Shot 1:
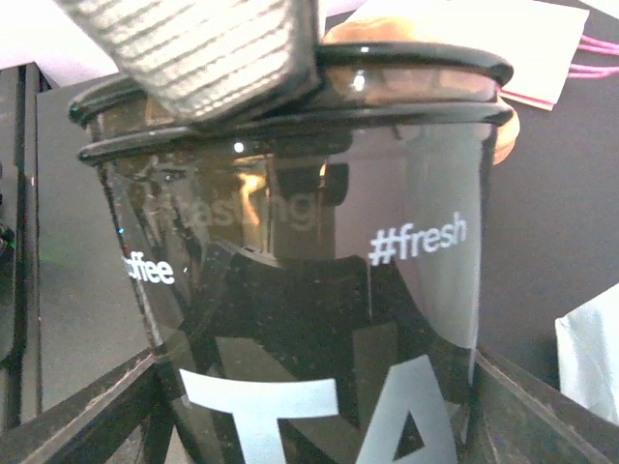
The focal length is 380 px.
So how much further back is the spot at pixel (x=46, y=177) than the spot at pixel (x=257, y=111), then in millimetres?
About 310 mm.
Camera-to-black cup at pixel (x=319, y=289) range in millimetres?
About 55 mm.
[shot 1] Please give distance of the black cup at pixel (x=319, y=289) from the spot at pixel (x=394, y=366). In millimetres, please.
About 20 mm.
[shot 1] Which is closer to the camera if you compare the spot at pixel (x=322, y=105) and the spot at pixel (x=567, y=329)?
The spot at pixel (x=322, y=105).
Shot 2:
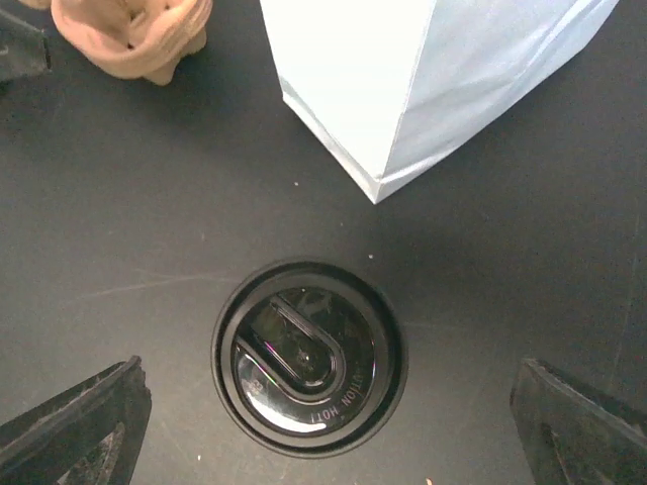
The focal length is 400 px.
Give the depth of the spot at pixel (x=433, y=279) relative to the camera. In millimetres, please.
About 272 mm.
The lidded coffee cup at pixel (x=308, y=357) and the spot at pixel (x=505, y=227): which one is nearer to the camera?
The lidded coffee cup at pixel (x=308, y=357).
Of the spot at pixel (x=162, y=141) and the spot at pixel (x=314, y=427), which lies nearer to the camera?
The spot at pixel (x=314, y=427).
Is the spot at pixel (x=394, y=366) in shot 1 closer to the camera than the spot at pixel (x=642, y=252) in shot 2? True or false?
True.
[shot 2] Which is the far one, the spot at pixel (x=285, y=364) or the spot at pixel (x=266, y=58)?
The spot at pixel (x=266, y=58).
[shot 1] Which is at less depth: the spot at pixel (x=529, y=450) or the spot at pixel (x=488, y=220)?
The spot at pixel (x=529, y=450).
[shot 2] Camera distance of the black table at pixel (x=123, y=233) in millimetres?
About 309 mm.
